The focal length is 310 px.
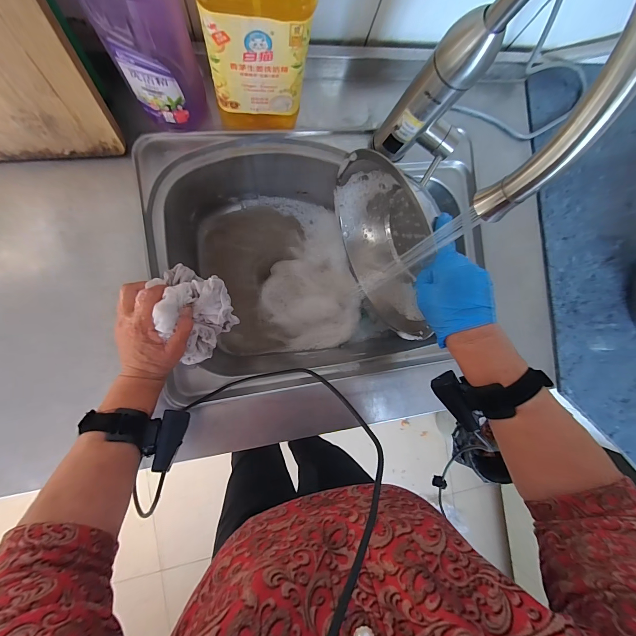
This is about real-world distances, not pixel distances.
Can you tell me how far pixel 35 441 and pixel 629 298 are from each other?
1.024 meters

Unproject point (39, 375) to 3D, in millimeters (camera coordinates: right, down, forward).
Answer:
(-393, 82, 430)

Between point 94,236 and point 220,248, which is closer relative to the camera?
point 94,236

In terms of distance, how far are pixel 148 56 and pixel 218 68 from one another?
0.233ft

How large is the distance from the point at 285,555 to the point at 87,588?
16.4cm

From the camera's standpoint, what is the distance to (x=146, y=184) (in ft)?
1.442

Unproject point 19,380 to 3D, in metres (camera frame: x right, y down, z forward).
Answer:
(-0.412, 0.086, 0.422)

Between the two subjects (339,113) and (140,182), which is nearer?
(140,182)

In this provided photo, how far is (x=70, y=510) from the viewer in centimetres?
26.7

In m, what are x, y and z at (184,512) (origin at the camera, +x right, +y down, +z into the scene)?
(-0.507, 0.738, 1.160)

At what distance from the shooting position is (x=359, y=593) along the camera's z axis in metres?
0.198

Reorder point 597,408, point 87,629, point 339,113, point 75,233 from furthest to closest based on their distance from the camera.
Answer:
point 597,408 > point 339,113 > point 75,233 > point 87,629

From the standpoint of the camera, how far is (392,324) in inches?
22.70

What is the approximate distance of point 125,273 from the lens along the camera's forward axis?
1.436 ft

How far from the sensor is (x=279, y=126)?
46.5 cm

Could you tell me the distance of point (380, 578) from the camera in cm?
20.7

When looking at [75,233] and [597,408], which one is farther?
[597,408]

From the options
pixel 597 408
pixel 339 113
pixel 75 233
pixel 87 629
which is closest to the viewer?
pixel 87 629

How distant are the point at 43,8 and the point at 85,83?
63 mm

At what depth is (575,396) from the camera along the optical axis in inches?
22.27

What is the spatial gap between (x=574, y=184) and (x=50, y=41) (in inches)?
30.57

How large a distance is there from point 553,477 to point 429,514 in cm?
12.8

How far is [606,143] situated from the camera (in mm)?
578
